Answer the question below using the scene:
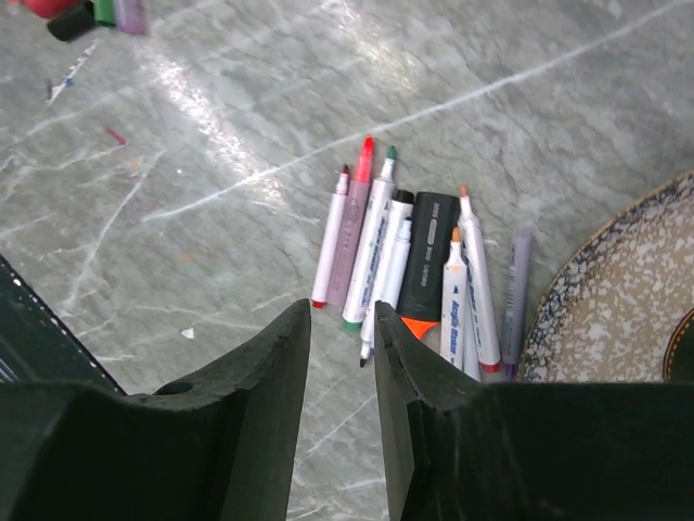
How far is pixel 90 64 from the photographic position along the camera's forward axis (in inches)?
10.47

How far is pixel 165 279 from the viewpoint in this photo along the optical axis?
0.936ft

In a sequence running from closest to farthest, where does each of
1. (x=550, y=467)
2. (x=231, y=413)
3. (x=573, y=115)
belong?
(x=550, y=467), (x=231, y=413), (x=573, y=115)

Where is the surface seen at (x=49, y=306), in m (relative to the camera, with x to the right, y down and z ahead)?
(-0.220, 0.035, 0.304)

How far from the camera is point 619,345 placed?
238 mm

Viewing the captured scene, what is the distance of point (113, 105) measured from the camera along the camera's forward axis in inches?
10.58

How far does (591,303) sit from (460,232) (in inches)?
3.29

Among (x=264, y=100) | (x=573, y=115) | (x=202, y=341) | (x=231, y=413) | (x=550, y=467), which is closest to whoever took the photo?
(x=550, y=467)

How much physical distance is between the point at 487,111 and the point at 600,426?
0.231 meters

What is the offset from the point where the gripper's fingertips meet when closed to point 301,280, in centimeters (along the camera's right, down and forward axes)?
(-2.8, -0.4, 12.1)

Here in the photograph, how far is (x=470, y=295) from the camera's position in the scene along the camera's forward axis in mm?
249

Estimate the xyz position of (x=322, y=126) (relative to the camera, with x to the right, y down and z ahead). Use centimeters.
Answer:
(-1.9, -7.7, 25.1)

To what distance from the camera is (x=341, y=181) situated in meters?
0.248

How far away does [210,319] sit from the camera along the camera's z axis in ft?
0.936

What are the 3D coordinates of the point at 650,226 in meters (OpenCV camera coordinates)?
(0.154, -0.017, 0.221)

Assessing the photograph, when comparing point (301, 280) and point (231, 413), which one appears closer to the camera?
point (231, 413)

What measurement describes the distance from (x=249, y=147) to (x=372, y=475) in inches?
9.06

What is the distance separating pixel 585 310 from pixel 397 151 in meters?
0.139

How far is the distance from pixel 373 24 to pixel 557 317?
0.192 metres

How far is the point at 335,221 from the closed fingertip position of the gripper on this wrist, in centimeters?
11.0

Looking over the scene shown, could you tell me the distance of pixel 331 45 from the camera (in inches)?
9.51

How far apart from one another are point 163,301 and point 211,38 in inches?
6.69

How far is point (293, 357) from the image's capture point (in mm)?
109

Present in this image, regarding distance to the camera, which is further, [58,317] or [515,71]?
[58,317]

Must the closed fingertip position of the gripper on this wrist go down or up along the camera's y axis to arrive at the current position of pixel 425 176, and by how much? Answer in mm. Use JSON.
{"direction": "up", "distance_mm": 66}

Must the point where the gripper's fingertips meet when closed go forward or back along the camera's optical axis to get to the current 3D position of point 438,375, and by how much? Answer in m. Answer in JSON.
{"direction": "back", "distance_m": 0.067}

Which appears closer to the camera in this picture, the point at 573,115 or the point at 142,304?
the point at 573,115
